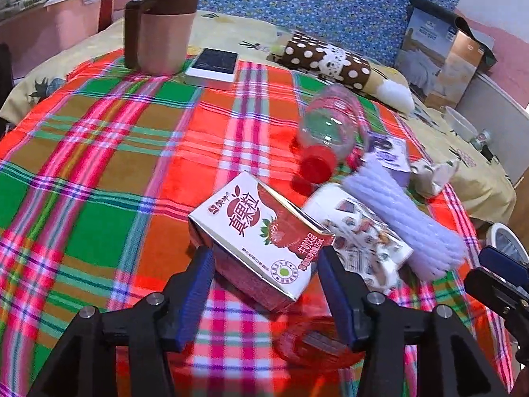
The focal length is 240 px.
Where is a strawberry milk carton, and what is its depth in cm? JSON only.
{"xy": [264, 243], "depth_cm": 12.4}
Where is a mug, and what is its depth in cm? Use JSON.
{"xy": [159, 22], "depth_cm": 23.4}
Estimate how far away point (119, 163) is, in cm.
17.1
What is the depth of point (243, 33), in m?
0.888
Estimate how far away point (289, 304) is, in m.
0.114
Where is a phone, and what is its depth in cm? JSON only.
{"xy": [214, 68], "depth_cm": 31.9}
